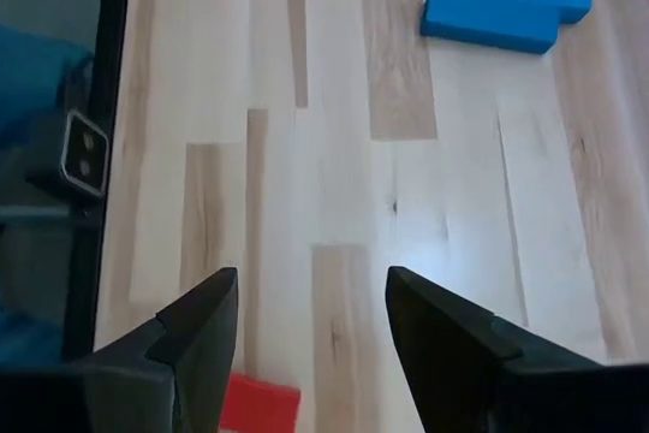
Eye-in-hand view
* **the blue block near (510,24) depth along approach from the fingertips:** 20.5 centimeters.
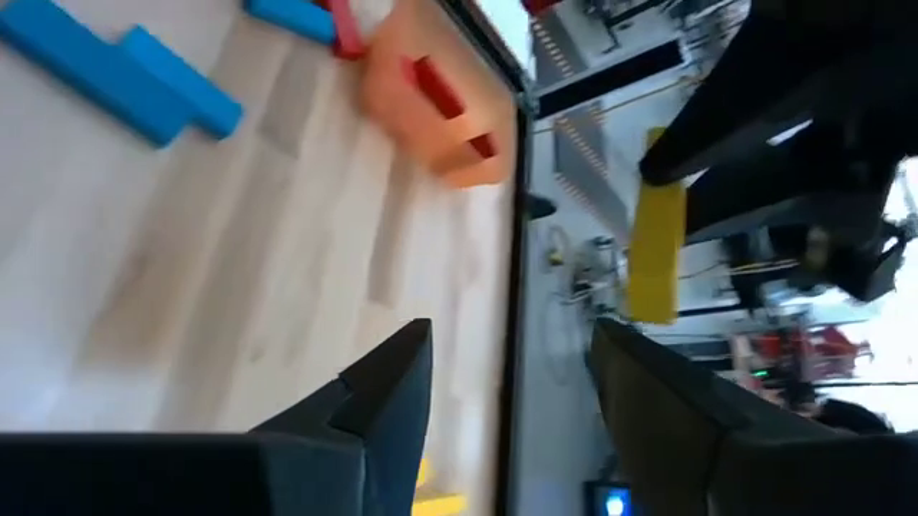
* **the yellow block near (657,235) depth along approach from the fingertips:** 5.3 centimeters.
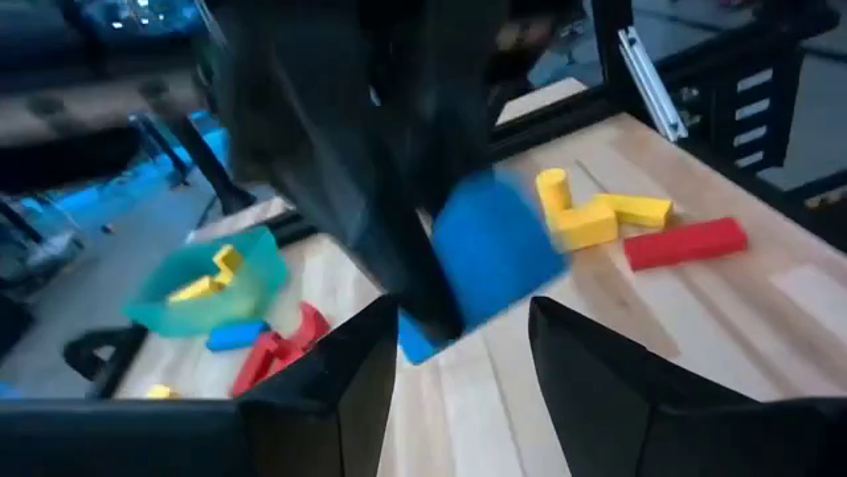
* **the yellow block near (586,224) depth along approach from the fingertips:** 28.8 centimeters.
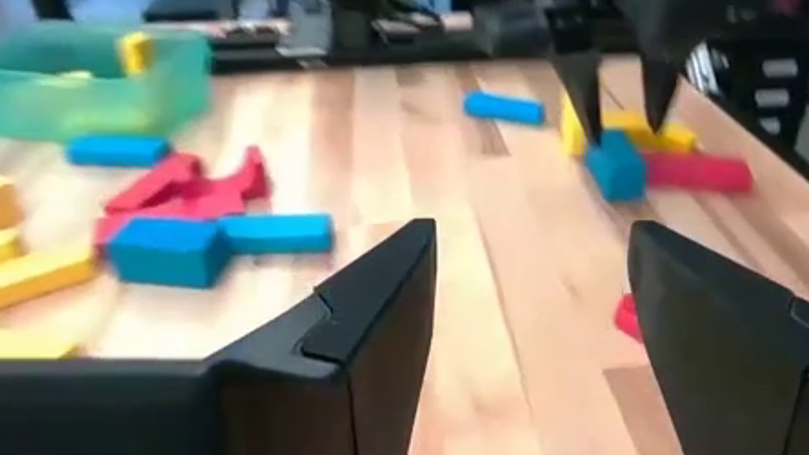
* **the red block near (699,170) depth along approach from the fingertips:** 33.3 centimeters.
